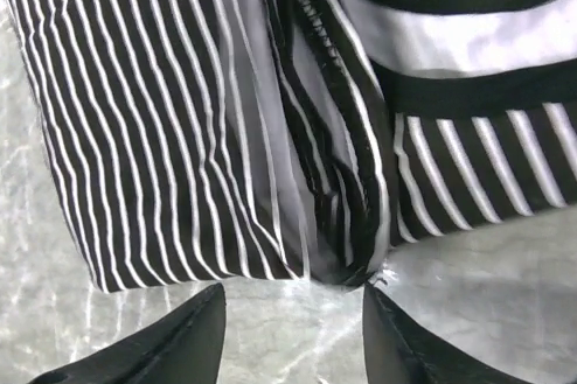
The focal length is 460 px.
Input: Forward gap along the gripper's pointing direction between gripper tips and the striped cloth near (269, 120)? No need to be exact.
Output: 5 centimeters
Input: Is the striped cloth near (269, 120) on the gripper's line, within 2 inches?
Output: yes
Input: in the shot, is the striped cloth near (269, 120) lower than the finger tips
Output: no
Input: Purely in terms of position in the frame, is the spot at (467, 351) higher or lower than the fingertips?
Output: lower
